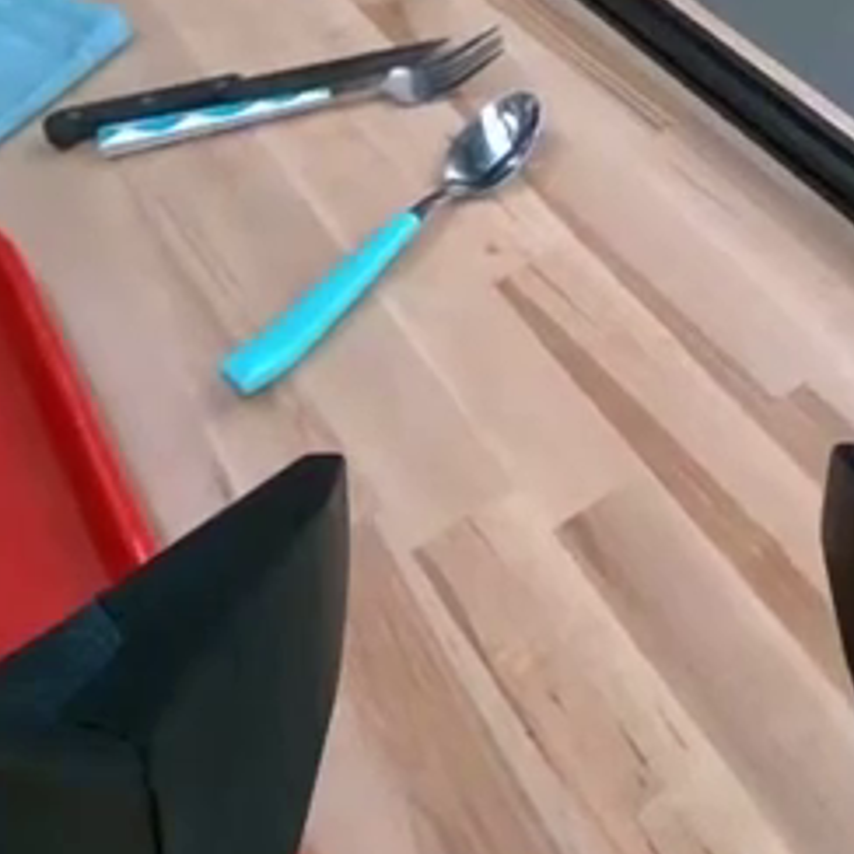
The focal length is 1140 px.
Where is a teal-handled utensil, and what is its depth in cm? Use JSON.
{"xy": [491, 152], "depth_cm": 52.4}
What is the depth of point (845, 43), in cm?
184.2
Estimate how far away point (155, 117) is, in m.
0.577
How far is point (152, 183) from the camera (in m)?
0.558
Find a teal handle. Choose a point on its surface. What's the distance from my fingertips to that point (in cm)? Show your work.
Where the fingertips would meet: pixel (588, 492), depth ≈ 10.9 cm
Teal handle: pixel (302, 327), depth ≈ 47.1 cm
Forward = object depth - fingertip depth = 47.1 - 10.9 = 36.2 cm
Right of the fingertips ≈ -8.3 cm
Down from the fingertips ≈ -0.7 cm
Straight-line distance = √(forward² + right² + down²) = √(36.2² + (-8.3)² + (-0.7)²) = 37.1 cm
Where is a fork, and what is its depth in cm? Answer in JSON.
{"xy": [411, 85], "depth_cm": 57.1}
